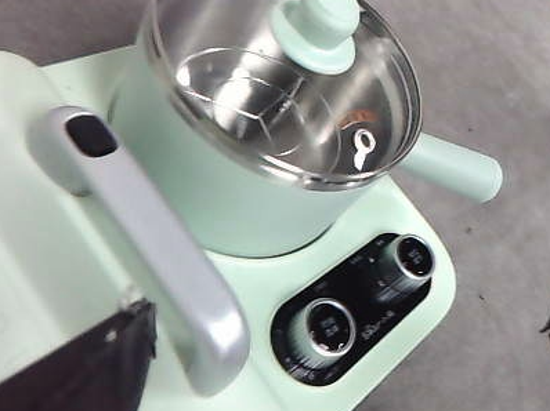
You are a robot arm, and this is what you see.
To line the gripper up with the matt mint-green plastic-looking knob, it needs to move 22 mm to the left.
Looking down the gripper's axis, the fingertips are behind the matt mint-green plastic-looking knob by 205 mm.
